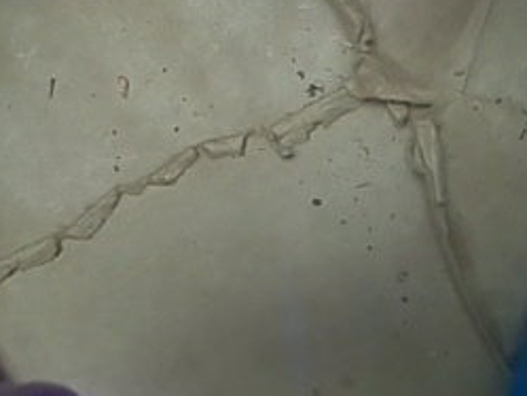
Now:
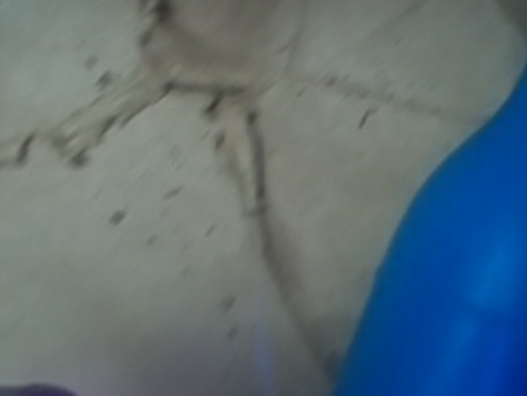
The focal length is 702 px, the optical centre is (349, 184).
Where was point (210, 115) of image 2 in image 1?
[403, 125]
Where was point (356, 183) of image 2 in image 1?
[514, 184]
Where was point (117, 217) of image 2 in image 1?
[316, 201]
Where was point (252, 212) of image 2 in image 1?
[428, 204]
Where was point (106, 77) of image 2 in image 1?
[314, 87]
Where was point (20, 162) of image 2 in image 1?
[239, 153]
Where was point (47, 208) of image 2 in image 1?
[259, 192]
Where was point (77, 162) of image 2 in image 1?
[286, 155]
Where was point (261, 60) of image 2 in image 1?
[442, 80]
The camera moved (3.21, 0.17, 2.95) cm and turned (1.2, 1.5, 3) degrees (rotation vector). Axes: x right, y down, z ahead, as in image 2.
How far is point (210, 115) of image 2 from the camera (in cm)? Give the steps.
Match in image 1: (403, 125)
Lens distortion: small
With the camera's turn undone = (403, 125) rotated by (-1.2, -1.5, -3) degrees = (382, 138)
Shift in x = 382 - 210 = 172 px
Pixels from centre = 382 - 349 = 33 px
Depth = (focal length * move right - pixels from centre * move ahead) / shift = (702 * 3.21 - 33 * 2.95) / 172 = (2253.42 - 97.35) / 172 = 2156.07 / 172 = 12.5 cm
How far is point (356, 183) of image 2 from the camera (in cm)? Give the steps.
Match in image 1: (514, 184)
Lens distortion: small
With the camera's turn undone = (514, 184) rotated by (-1.2, -1.5, -3) degrees = (495, 191)
Shift in x = 495 - 356 = 139 px
Pixels from centre = 495 - 349 = 146 px
Depth = (focal length * move right - pixels from centre * move ahead) / shift = (702 * 3.21 - 146 * 2.95) / 139 = (2253.42 - 430.7) / 139 = 1822.72 / 139 = 13.1 cm
